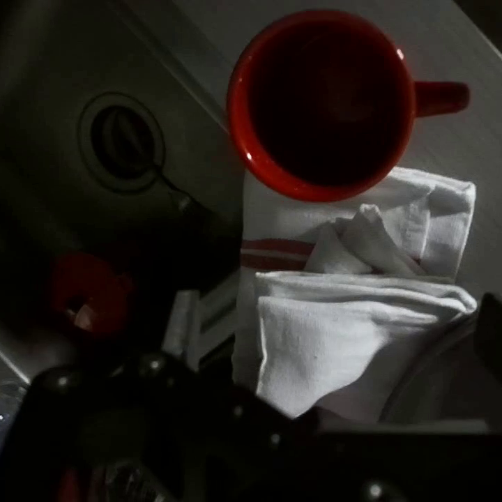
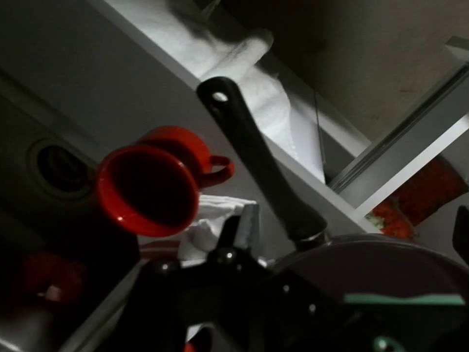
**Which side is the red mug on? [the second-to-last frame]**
right

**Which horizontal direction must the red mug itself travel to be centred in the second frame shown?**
right

